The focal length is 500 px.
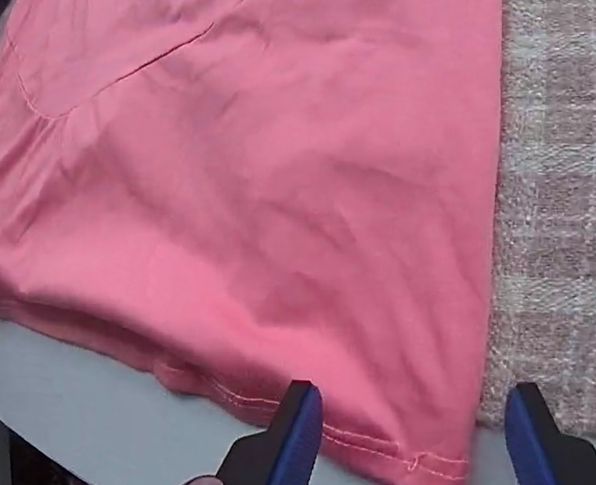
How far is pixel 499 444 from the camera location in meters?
0.12

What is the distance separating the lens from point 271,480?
8.1 centimetres

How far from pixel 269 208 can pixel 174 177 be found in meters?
0.05

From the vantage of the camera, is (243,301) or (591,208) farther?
(243,301)

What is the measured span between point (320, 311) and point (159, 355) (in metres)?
0.07

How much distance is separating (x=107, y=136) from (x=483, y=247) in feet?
0.61

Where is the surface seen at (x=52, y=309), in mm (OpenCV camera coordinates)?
(-125, 31, 231)

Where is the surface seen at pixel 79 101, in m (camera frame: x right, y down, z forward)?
(-0.127, -0.078, 0.260)

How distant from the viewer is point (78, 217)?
0.23 meters

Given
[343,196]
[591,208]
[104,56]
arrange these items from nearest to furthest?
[591,208]
[343,196]
[104,56]

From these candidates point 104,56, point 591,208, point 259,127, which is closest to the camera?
point 591,208

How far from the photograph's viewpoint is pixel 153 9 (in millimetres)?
241

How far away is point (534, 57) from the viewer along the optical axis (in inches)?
5.11

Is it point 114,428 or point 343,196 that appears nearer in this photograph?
point 343,196

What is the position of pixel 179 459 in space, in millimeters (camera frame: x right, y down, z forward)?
(-48, 80, 175)

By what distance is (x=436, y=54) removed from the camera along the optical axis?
145 millimetres

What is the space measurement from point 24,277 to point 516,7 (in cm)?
25.3

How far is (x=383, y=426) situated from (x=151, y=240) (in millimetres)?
117

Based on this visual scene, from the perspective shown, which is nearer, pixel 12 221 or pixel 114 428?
pixel 114 428

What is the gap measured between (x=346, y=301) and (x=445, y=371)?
36 mm

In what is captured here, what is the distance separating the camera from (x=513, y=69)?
133 millimetres

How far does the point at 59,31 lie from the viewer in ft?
1.02

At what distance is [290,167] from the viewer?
166 mm
